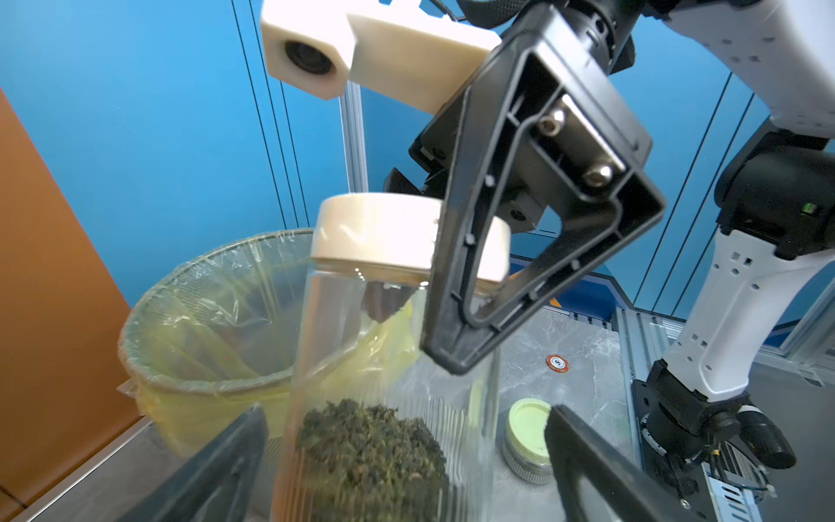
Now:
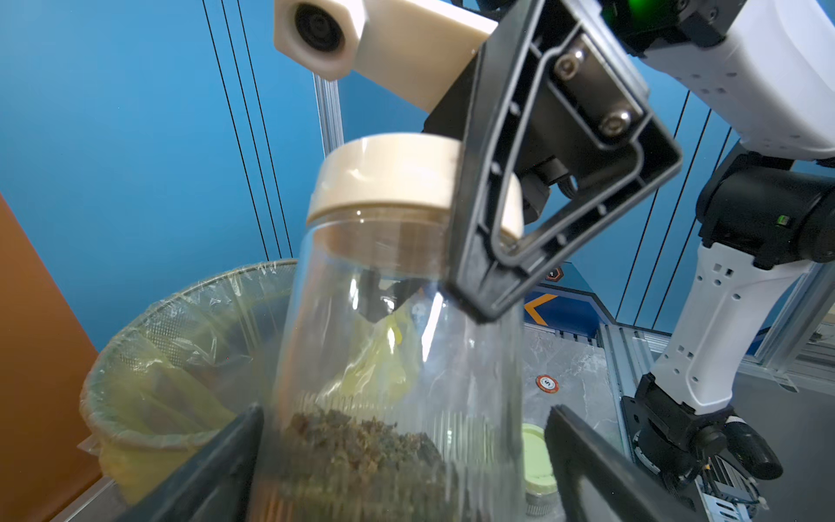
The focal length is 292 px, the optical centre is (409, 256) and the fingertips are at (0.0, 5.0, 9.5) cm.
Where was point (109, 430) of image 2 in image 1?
[144, 374]
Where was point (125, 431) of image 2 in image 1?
[157, 375]
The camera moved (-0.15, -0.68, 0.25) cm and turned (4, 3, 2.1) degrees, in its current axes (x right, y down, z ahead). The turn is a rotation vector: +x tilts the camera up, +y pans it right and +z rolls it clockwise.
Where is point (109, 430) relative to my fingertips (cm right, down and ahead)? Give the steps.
Match in image 1: (144, 374)
Lens distortion: small, but non-square pixels can throw off triangulation
Depth by eye ~ 20.5 cm
Right of the camera ~ -21.0 cm
Down from the camera ~ 11.5 cm
From the fingertips = (right, down, depth) - fingertips = (-21.0, 11.5, 20.5) - (0.0, 5.0, 9.5) = (-21.0, 6.5, 11.0) cm
Between the fingers? no
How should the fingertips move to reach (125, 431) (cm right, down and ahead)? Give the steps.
Match in image 1: (157, 375)
Lens distortion: small, but non-square pixels can throw off triangulation
Depth by eye ~ 20.3 cm
Right of the camera ~ -19.8 cm
Down from the camera ~ 11.5 cm
From the fingertips = (right, down, depth) - fingertips = (-19.8, 11.5, 20.3) - (0.0, 5.0, 9.5) = (-19.8, 6.5, 10.8) cm
Between the fingers? no
